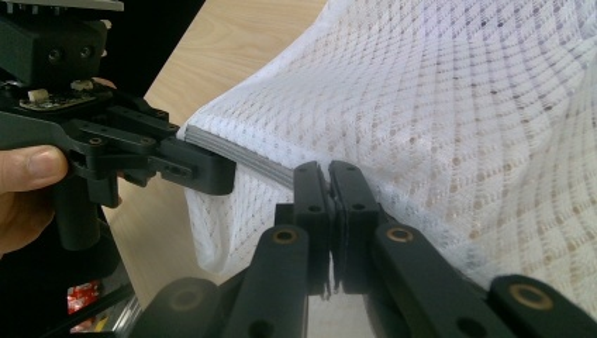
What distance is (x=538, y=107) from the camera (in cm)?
12.2

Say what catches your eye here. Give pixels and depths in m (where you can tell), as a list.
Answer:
- bag [458,106]
- zipper strip [245,159]: 0.120 m

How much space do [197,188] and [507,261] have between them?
0.122 metres

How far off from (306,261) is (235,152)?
0.070 metres

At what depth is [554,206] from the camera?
0.108 meters

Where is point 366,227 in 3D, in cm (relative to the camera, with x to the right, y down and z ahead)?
(1.7, 1.4, 7.4)

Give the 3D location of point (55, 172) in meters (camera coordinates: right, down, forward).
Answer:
(-0.098, 0.001, 0.123)

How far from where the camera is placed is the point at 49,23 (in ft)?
0.419

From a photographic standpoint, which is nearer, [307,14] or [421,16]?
[421,16]

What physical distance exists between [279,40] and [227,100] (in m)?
0.151

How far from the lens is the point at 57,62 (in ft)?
0.429

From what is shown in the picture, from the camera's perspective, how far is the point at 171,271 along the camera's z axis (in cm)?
24.0

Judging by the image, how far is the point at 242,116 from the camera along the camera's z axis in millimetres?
127

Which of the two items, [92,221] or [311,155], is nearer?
[311,155]

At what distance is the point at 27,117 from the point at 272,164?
99 mm

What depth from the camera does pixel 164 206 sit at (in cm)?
28.0

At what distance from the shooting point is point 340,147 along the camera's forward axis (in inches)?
4.26

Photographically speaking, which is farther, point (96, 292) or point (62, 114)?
point (96, 292)
